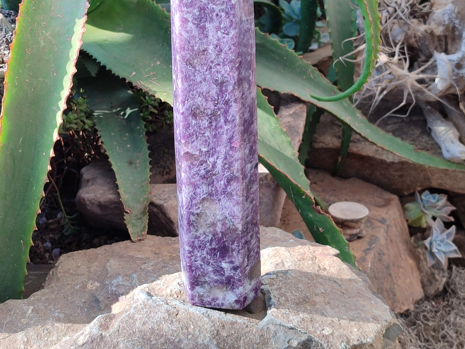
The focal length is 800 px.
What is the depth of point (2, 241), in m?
0.476
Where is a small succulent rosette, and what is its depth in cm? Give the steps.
Location: (428, 209)
Opposite edges: (404, 213), (454, 207)
Span in pixels = sqrt((454 - 404)^2 + (213 - 207)^2) = 50 px
True span: about 4.5 cm
Depth = focal length * true span / span in pixels = 800 * 4.5 / 50 = 72.0 cm
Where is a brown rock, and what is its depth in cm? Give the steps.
Location: (378, 238)
Opposite edges: (315, 169), (421, 296)
Span in pixels = sqrt((421 - 315)^2 + (296 - 169)^2) = 165 px
True span: about 14.0 cm
Depth = focal length * true span / span in pixels = 800 * 14.0 / 165 = 67.9 cm
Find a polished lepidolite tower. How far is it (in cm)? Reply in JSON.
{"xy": [216, 115], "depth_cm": 44.2}
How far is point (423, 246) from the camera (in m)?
0.711
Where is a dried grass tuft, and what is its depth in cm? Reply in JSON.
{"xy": [404, 27], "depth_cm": 67.0}
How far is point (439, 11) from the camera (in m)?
0.666
